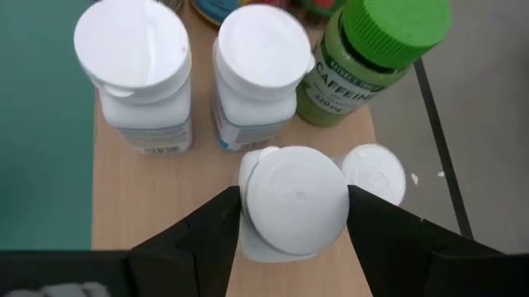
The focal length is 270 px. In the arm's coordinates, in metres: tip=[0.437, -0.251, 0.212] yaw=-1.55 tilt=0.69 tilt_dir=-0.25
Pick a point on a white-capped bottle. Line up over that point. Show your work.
White-capped bottle: pixel (294, 198)
Spot straight below the gripper: (291, 194)
Offset right in the picture ~ -0.004 m
Offset up in the picture ~ -0.004 m
Picture right, in the arm's axes = (cos(yaw), sin(yaw)) = (cos(-1.55), sin(-1.55)) = (0.021, -1.000)
Picture up, in the arm's axes = (-sin(yaw), cos(yaw)) = (1.000, 0.021)
Move = offset right * picture right + offset up * picture up = -0.004 * (0.021, -1.000) + (-0.004) * (1.000, 0.021) = (-0.004, 0.004) m
Target = tip + move = (0.437, -0.251) + (-0.004, 0.004) = (0.433, -0.247) m
Distance to move = sqrt((-0.004)**2 + 0.004**2) = 0.006 m
Lined up already (within 0.02 m)? 0.006 < 0.02, so yes
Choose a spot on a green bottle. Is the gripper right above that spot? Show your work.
Green bottle: pixel (363, 57)
Spot straight below the gripper: (291, 194)
Offset right in the picture ~ 0.036 m
Offset up in the picture ~ 0.067 m
Picture right, in the arm's axes = (cos(yaw), sin(yaw)) = (cos(-1.55), sin(-1.55)) = (0.021, -1.000)
Picture up, in the arm's axes = (-sin(yaw), cos(yaw)) = (1.000, 0.021)
Move = offset right * picture right + offset up * picture up = 0.036 * (0.021, -1.000) + 0.067 * (1.000, 0.021) = (0.068, -0.035) m
Target = tip + move = (0.437, -0.251) + (0.068, -0.035) = (0.505, -0.286) m
Distance to move = sqrt(0.068**2 + (-0.035)**2) = 0.076 m
Lined up (within 0.02 m)? 0.076 >= 0.02, so no
